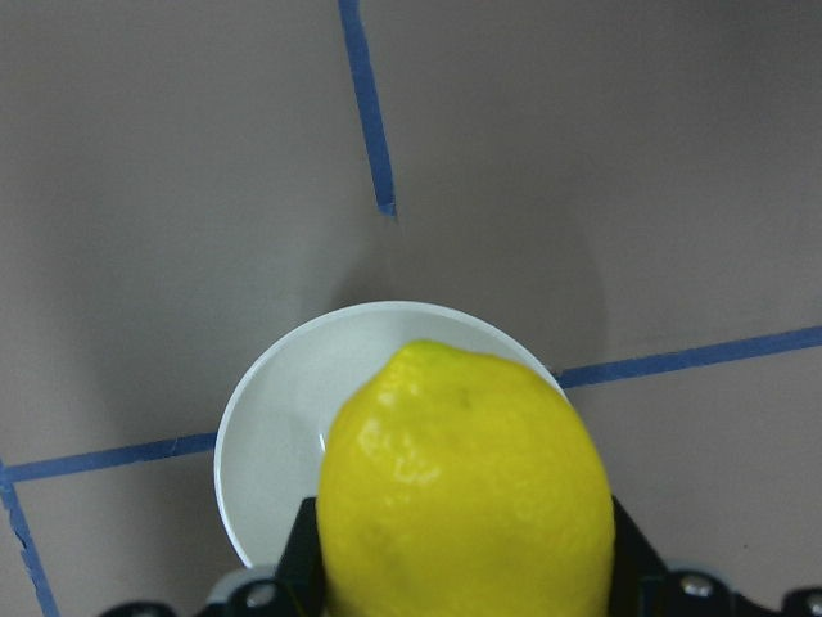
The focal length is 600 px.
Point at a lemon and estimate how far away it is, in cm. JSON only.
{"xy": [466, 507], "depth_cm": 10.7}
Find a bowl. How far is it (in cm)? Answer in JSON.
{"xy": [284, 404], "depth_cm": 28.4}
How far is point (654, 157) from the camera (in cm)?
28.0
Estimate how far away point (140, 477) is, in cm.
32.8
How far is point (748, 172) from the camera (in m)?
0.28
